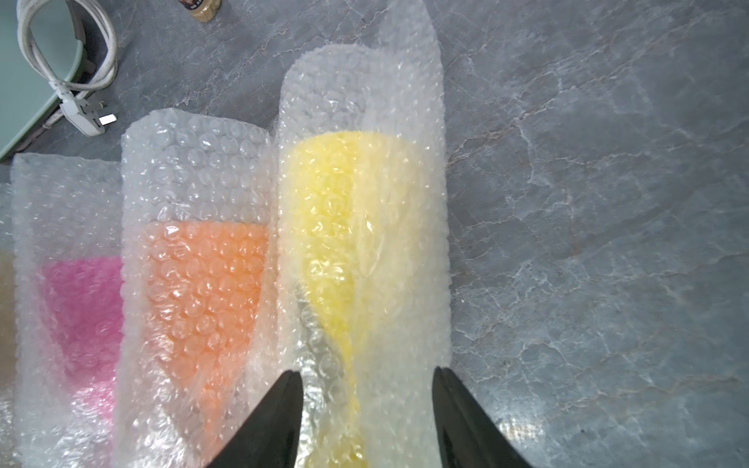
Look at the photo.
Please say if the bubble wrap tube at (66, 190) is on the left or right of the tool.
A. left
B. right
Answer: A
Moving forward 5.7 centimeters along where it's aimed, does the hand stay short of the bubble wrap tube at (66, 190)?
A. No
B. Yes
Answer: B
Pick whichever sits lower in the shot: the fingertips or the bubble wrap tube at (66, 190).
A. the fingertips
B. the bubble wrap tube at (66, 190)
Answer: A
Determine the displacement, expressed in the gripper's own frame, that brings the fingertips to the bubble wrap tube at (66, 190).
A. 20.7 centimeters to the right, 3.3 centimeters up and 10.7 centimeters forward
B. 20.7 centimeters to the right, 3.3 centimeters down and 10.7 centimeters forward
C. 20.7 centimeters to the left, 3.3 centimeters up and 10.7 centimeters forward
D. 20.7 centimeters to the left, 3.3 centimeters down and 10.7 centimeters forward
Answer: C
